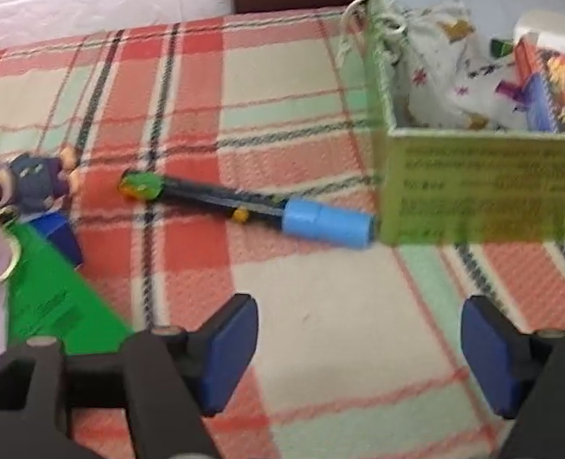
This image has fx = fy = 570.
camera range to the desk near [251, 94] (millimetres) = 369
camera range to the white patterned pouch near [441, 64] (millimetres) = 274
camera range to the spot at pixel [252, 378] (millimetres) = 229
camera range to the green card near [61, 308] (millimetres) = 224
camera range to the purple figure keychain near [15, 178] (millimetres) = 244
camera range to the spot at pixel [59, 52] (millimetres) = 434
